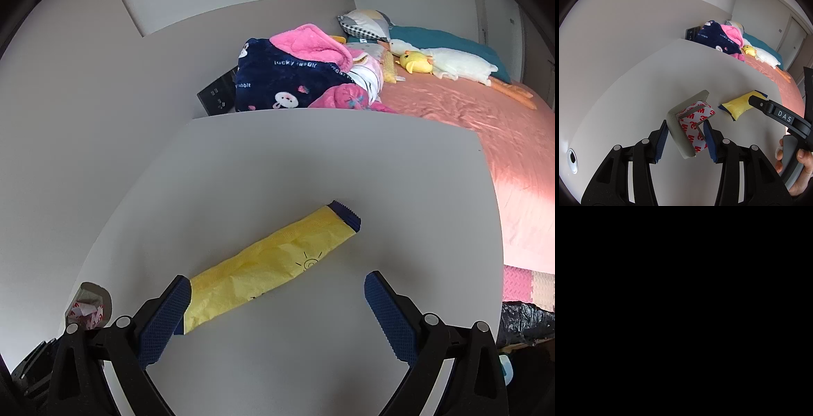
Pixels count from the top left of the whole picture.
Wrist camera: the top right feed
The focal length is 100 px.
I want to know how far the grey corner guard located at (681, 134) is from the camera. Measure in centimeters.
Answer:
8.8
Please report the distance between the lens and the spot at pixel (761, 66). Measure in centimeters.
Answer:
94.4
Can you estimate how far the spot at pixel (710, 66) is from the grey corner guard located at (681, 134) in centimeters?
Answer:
23.6
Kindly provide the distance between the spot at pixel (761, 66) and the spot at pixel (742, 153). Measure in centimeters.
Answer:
137.0
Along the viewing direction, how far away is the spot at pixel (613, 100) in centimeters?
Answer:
17.2
